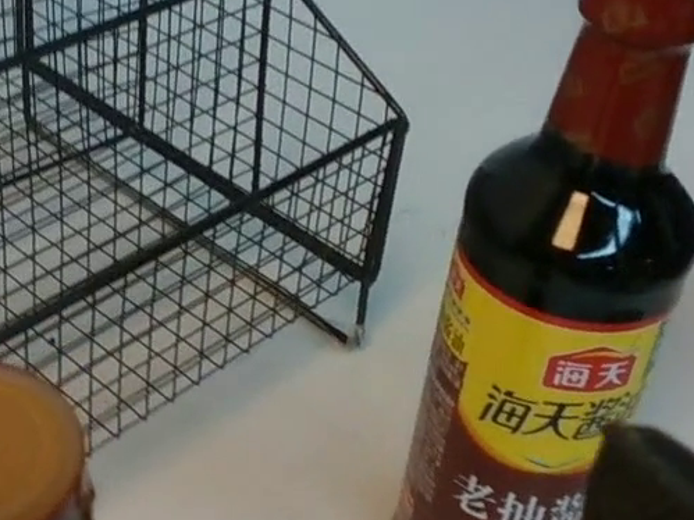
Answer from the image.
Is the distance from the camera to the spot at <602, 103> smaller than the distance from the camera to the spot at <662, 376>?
yes
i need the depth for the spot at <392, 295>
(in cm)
60.1 cm
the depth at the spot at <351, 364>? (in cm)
55.4 cm
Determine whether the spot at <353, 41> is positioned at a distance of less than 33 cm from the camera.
no
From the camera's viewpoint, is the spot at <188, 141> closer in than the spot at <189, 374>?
no
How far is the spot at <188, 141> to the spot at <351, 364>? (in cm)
18.5 cm
